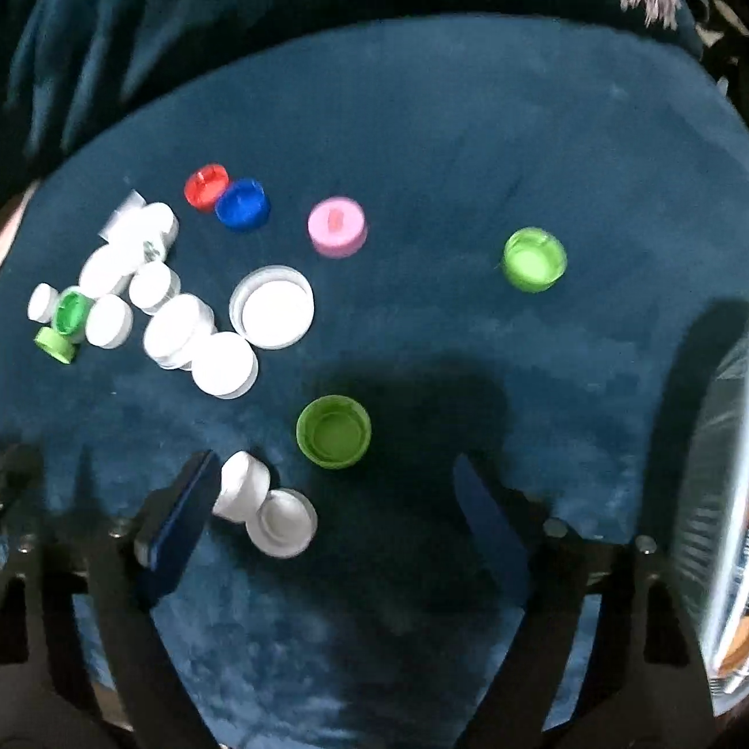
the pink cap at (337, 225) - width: 3.0 centimeters.
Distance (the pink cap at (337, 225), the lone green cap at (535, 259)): 10.1 centimeters.
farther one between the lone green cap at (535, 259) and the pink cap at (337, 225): The pink cap.
